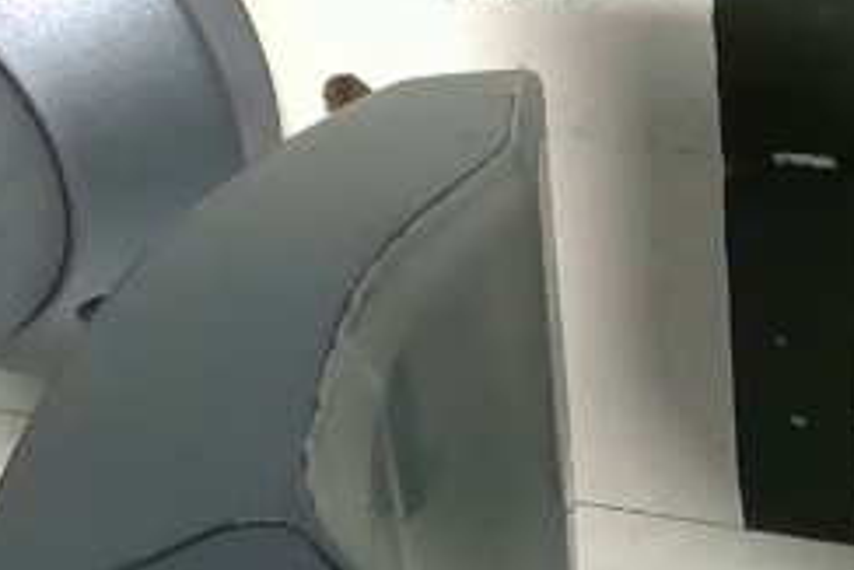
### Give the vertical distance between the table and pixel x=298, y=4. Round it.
Approx. 0 centimetres.

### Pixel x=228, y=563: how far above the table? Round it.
Approx. 11 centimetres.

